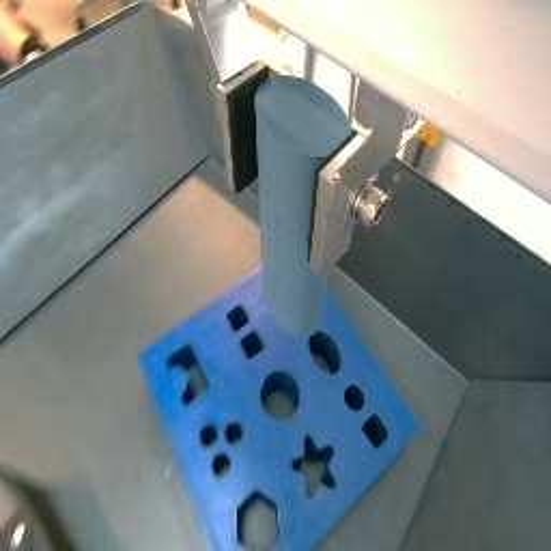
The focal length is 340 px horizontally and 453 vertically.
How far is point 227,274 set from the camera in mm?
501

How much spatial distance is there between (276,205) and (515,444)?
0.368 m

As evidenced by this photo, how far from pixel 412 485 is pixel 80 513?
37.1cm

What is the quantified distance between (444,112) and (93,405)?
1.493 feet

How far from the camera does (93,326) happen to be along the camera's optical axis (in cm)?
46.1

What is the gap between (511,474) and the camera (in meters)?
0.332

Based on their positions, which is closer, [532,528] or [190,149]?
[532,528]

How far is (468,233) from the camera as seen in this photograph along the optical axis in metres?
0.371

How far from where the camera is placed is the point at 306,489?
0.371m

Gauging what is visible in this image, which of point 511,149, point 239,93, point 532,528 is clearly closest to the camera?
point 511,149

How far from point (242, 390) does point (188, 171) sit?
1.090 ft

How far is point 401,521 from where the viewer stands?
36.5 centimetres

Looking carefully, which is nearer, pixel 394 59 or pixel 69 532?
pixel 394 59

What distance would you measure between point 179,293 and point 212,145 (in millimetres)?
222

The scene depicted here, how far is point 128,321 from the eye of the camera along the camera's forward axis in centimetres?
46.5

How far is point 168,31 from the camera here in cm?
55.7

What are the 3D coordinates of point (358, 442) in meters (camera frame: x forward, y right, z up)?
(0.353, 0.094, -0.132)

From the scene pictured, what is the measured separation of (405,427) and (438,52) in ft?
1.161

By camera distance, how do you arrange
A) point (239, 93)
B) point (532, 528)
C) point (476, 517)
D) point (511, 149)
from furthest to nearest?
point (476, 517) > point (532, 528) > point (239, 93) > point (511, 149)

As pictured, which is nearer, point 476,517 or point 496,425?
point 476,517

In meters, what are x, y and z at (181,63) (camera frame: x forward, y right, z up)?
(0.567, -0.148, 0.270)

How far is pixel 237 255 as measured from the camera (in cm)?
51.7

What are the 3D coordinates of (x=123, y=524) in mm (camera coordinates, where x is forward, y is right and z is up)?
(361, -158, -203)
